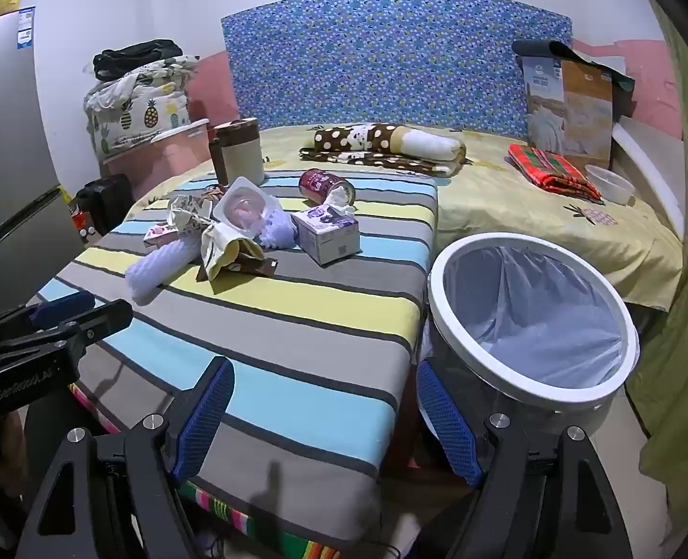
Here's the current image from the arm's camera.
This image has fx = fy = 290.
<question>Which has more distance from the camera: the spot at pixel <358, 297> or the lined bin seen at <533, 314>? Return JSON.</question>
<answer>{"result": "lined bin seen at <533, 314>"}</answer>
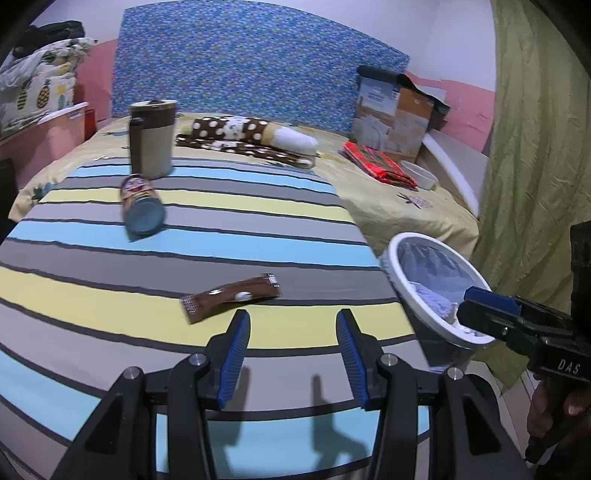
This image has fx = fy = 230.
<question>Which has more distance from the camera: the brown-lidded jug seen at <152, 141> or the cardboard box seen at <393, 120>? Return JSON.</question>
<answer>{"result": "cardboard box"}</answer>
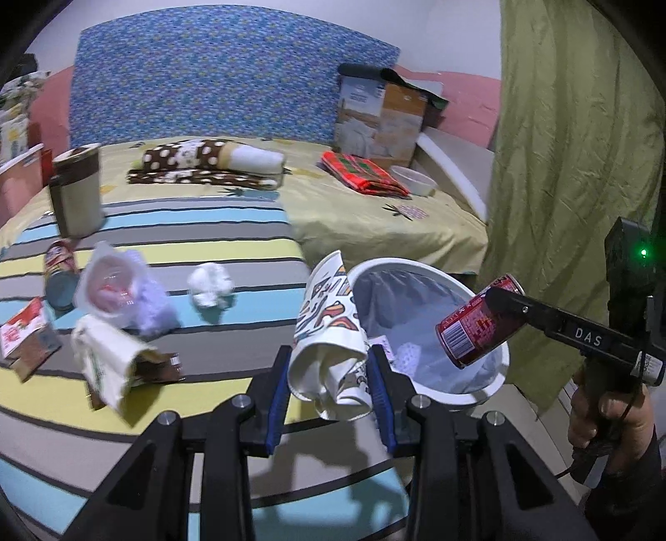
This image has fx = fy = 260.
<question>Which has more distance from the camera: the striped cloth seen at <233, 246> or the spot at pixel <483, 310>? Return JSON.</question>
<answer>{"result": "striped cloth seen at <233, 246>"}</answer>
